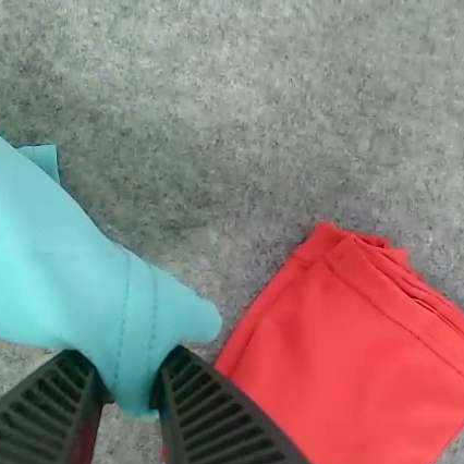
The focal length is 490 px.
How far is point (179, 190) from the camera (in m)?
0.281
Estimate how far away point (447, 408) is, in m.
0.298
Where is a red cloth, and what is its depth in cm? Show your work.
Location: (362, 362)
Endpoints: (275, 276), (447, 444)
Span in pixels = √((447 − 275)² + (444 − 276)²) = 240 px
True span ≈ 14.9 cm
Depth = focal length × true span ÷ span in pixels = 490 × 14.9 ÷ 240 = 30.4 cm
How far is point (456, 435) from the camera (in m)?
0.303
